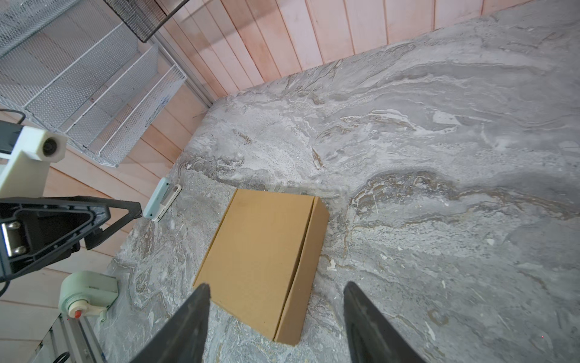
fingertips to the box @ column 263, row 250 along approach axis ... 13 cm
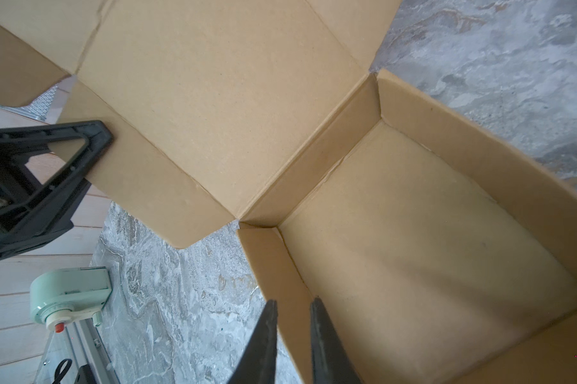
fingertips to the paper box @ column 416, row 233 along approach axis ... 6 cm
